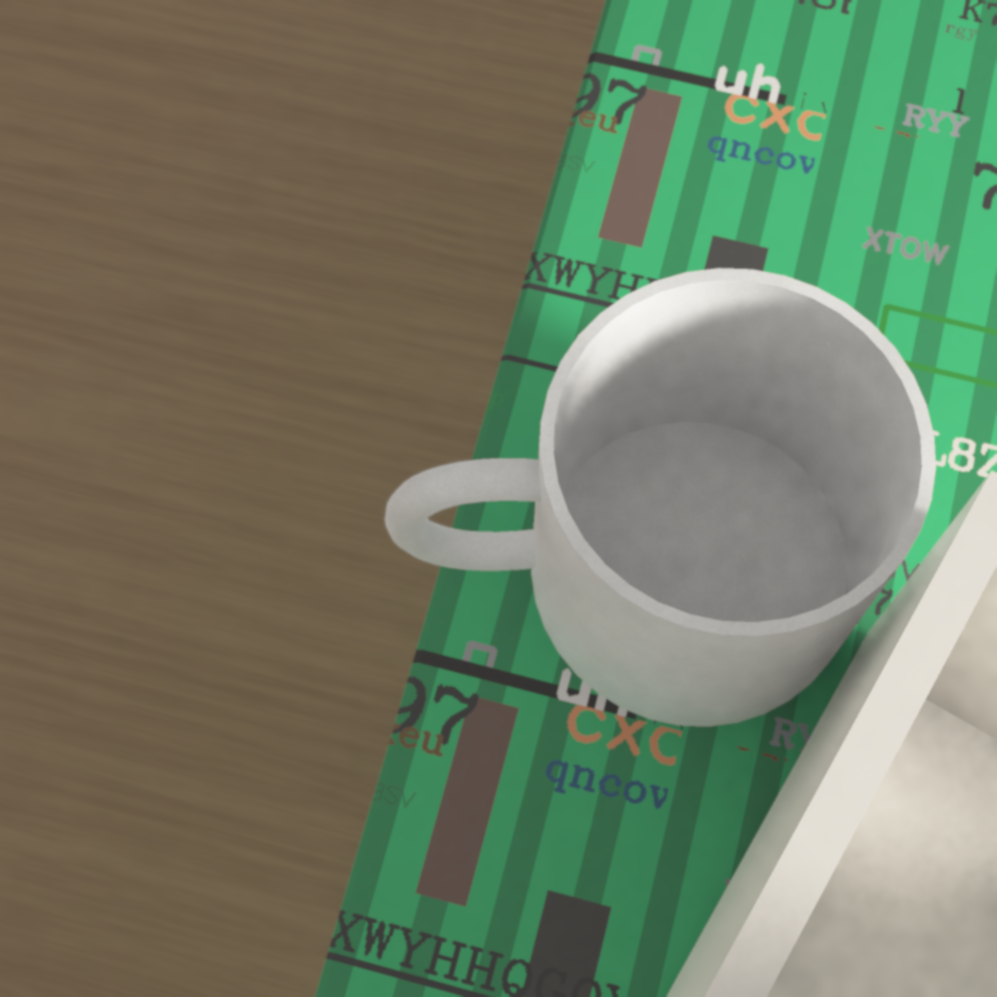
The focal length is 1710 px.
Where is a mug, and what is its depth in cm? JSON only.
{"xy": [703, 494], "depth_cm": 46.7}
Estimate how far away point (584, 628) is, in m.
0.411
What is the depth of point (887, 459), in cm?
40.9
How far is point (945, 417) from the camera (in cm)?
47.9
